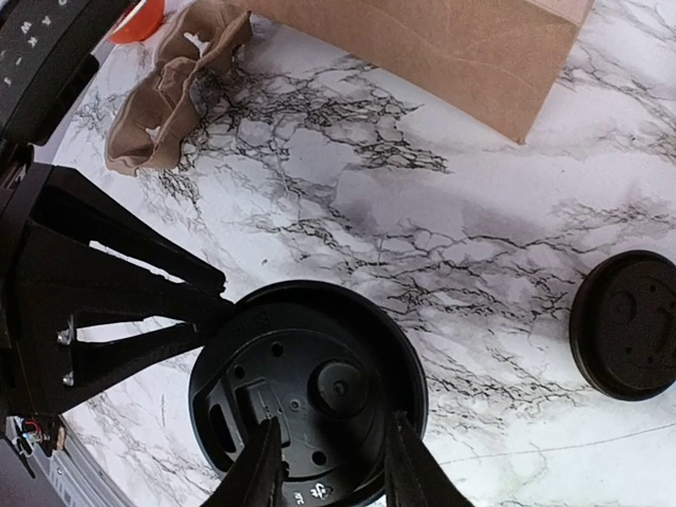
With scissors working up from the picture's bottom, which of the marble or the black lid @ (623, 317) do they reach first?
The black lid.

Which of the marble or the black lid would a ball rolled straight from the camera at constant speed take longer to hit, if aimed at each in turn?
The marble.

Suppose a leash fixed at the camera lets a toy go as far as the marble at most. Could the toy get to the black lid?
Yes.

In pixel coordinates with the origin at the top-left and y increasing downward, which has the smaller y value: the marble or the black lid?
The marble.

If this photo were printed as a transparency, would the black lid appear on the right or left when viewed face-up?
Right.

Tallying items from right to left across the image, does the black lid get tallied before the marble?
Yes.

